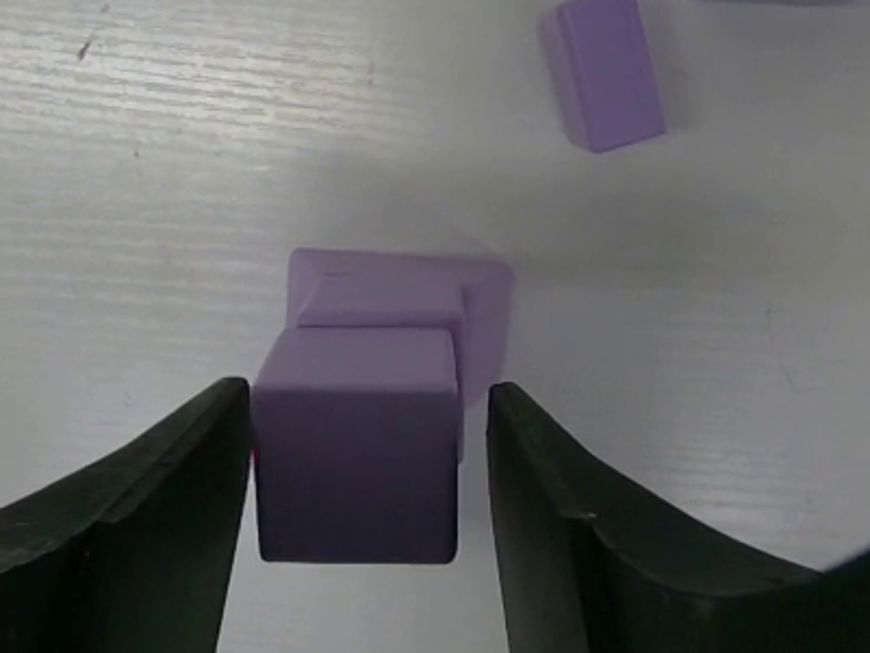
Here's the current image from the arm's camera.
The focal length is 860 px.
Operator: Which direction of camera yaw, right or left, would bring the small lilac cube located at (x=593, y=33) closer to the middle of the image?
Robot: right
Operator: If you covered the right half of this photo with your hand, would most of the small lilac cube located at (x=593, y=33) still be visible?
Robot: no
